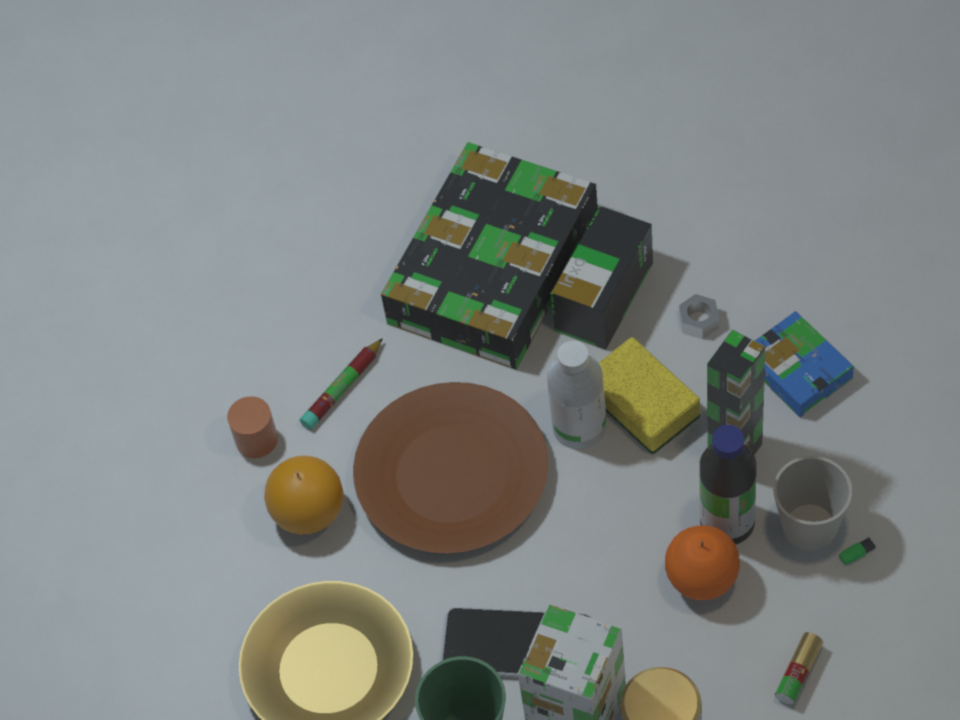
* **approx. length of the sponge at <646, 396>:** 0.11 m
* **the sponge at <646, 396>–the battery at <799, 668> distance:** 0.33 m
* **lens-to-plug distance:** 2.38 m
* **required jaw opening for the box at <802, 364>:** 0.09 m
* **the sponge at <646, 396> span across:** 0.08 m
* **Distance (the box at <802, 364>, the plug at <856, 551>):** 0.21 m
